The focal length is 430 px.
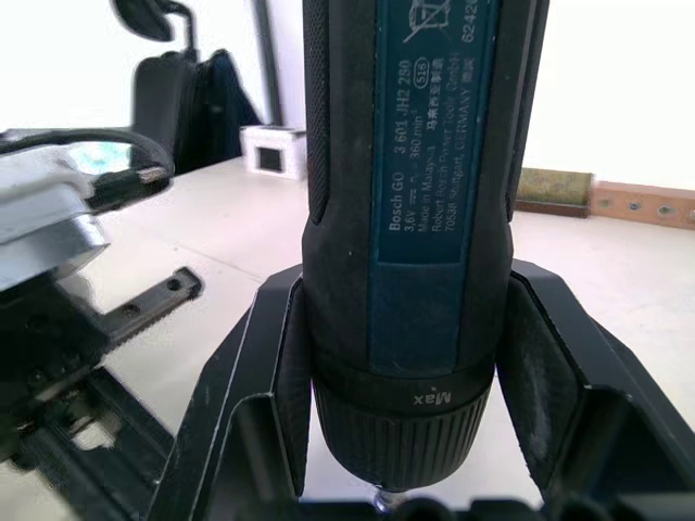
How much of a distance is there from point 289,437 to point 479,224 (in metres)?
0.043

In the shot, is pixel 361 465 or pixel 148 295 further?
pixel 148 295

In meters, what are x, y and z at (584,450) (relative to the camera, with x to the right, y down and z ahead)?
(0.034, 0.027, 0.061)

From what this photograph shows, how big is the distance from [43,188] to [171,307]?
100 millimetres

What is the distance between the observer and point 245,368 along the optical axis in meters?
0.062

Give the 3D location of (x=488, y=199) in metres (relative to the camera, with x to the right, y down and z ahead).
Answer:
(0.021, -0.009, 0.063)

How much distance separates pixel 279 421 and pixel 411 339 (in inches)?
0.95

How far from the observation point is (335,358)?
0.248 ft

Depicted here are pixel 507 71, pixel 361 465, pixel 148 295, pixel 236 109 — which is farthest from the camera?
pixel 236 109

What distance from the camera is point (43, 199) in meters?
0.076

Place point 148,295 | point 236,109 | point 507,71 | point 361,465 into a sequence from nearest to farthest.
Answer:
point 507,71 → point 361,465 → point 148,295 → point 236,109

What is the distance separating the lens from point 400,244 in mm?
64

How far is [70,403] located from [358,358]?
0.355 ft

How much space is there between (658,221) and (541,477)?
0.482 metres

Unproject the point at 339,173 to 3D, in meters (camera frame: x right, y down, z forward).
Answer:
(-0.001, -0.013, 0.063)

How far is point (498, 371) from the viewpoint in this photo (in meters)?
0.086

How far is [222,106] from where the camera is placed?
34.27 inches

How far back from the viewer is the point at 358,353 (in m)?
0.072

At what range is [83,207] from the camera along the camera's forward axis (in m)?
0.081

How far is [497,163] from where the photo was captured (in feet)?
0.202

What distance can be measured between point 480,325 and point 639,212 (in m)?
0.481

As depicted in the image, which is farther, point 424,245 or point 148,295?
point 148,295
